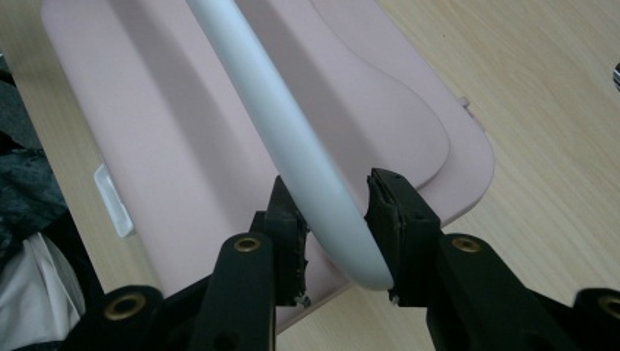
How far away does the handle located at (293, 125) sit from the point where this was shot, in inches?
Depth: 3.0 in.
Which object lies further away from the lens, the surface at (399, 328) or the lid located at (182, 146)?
It would be the surface at (399, 328).
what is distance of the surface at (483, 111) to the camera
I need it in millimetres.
Roughly 296 mm.
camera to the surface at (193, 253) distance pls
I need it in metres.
It's 0.136 m away.
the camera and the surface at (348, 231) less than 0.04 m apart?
Nope.
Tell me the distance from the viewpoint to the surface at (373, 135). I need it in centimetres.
Roughly 15.1 cm.
